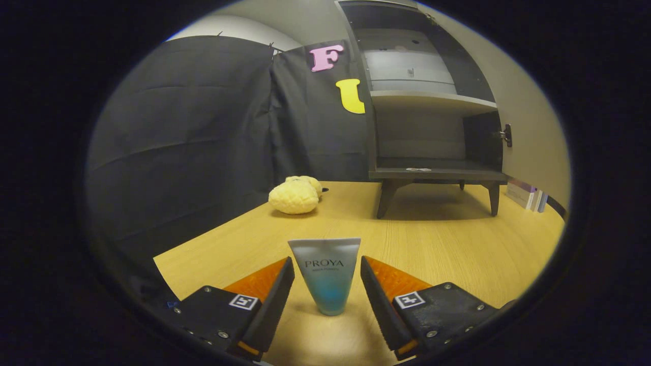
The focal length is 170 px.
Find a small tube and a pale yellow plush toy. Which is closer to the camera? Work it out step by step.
Small tube: at (326, 255), depth ≈ 11.3 cm
Pale yellow plush toy: at (295, 196), depth ≈ 43.3 cm
Comparison: 11.3 < 43.3
Closer to the camera: small tube
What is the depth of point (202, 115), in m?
0.56
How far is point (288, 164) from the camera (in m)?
1.00
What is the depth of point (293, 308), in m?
0.15
